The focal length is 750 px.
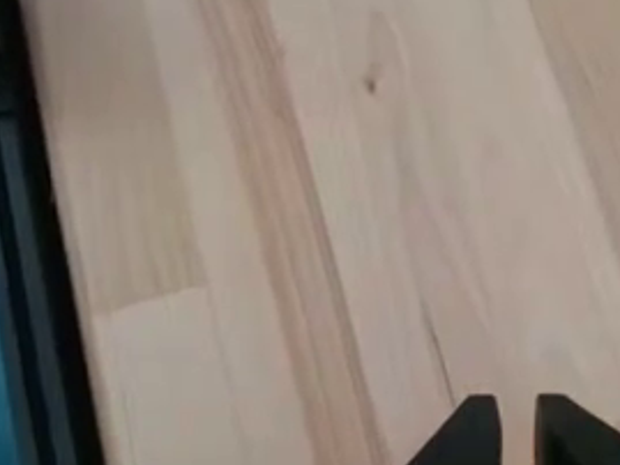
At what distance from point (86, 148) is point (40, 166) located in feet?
0.065

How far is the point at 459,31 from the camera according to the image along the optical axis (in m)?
0.277

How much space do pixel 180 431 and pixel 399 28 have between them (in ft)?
0.539

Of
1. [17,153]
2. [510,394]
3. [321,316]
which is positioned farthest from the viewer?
[17,153]

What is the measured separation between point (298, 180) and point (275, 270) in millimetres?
34

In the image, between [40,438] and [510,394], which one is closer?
[510,394]

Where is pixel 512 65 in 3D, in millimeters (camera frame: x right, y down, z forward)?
(74, -61, 268)

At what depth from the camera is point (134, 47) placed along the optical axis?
1.015ft

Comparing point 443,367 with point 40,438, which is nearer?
point 443,367

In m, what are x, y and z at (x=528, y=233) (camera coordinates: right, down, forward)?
(0.075, 0.000, 0.250)

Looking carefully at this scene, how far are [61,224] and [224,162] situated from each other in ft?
0.212

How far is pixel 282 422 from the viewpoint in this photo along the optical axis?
254 millimetres

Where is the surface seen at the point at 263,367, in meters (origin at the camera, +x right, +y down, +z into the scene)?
(-0.015, 0.046, 0.261)

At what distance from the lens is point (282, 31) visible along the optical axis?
0.969ft

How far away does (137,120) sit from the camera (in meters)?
0.300

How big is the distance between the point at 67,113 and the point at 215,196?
0.069 meters

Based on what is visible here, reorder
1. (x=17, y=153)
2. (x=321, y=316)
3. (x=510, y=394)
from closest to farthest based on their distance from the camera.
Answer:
(x=510, y=394)
(x=321, y=316)
(x=17, y=153)

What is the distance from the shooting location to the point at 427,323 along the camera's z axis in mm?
250

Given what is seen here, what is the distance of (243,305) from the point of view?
26.9 centimetres

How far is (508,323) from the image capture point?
0.243 m

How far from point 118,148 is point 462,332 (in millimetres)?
145

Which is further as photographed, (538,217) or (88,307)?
(88,307)

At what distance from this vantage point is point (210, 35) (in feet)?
0.992
